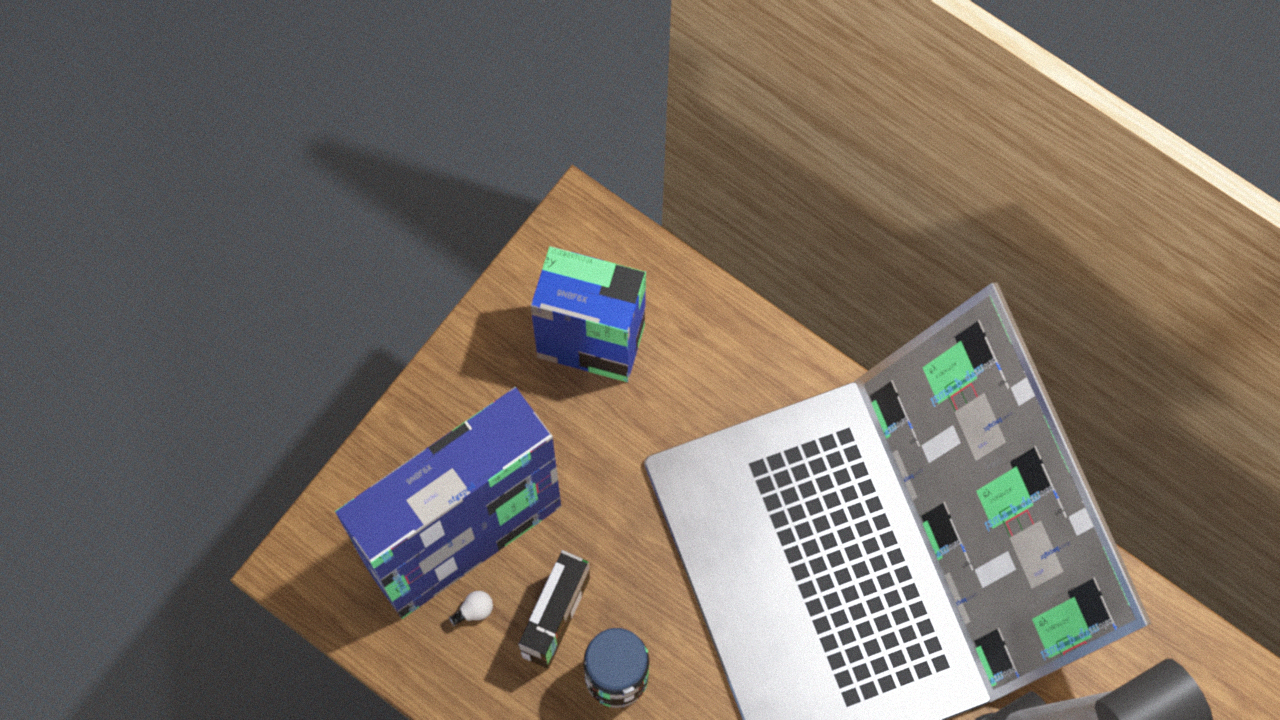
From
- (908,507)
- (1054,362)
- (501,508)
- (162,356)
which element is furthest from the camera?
(162,356)

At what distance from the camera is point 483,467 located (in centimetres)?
183.9

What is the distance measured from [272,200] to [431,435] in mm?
914

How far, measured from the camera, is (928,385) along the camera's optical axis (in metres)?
2.051

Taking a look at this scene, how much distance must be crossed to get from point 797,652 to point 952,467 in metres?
0.237

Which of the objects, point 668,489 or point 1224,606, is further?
point 1224,606

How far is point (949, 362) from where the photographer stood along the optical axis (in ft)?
6.649

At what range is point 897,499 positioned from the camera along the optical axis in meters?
2.093

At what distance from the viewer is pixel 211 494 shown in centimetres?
279.9

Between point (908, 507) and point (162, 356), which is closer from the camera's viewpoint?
point (908, 507)

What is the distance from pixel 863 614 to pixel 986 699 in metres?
0.144

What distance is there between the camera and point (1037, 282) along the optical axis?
2.187 metres

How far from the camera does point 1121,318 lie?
6.977 feet

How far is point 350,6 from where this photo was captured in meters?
3.023

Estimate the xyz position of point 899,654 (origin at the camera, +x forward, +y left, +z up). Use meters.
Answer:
(2.044, -0.255, -0.290)

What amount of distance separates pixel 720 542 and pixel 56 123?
4.509 feet

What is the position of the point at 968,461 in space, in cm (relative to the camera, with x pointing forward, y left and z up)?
(202.1, -32.0, -9.9)
